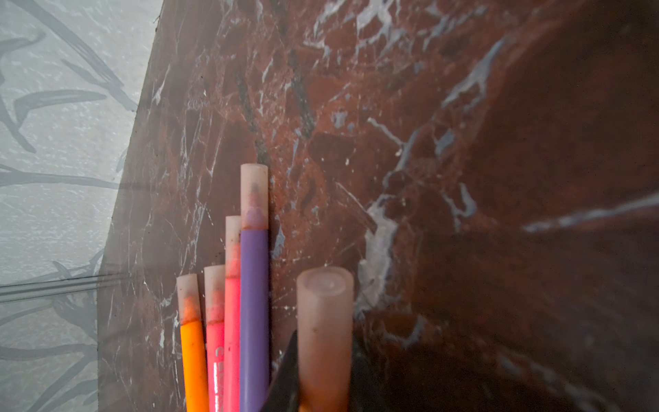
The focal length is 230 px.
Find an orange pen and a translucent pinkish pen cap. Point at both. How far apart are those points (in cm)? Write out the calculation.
Orange pen: at (195, 379), depth ≈ 17.4 cm
Translucent pinkish pen cap: at (252, 172), depth ≈ 13.2 cm
Offset in the image plane ≈ 15.0 cm
Depth offset = 17.4 - 13.2 = 4.2 cm
Distance = √(offset in the image plane² + depth offset²) = √(15.0² + 4.2²) = 15.6 cm
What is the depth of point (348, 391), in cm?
6.8
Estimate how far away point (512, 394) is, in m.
0.06
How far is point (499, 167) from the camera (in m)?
0.07
